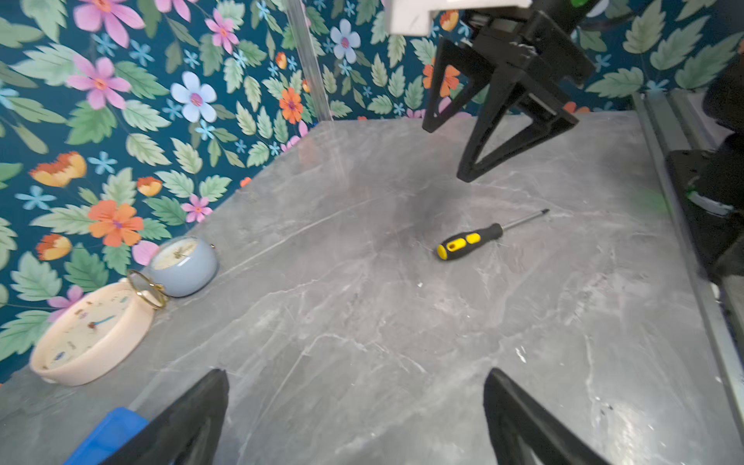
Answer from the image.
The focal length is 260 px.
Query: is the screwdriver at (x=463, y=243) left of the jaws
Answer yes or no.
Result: no
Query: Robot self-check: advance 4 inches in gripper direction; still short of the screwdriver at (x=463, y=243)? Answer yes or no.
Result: yes
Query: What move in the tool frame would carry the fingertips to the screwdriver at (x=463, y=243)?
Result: 5.2 inches right, 2.4 inches down and 8.4 inches forward
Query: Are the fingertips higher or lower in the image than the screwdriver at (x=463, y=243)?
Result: lower
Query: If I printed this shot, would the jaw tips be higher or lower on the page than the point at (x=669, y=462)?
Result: higher
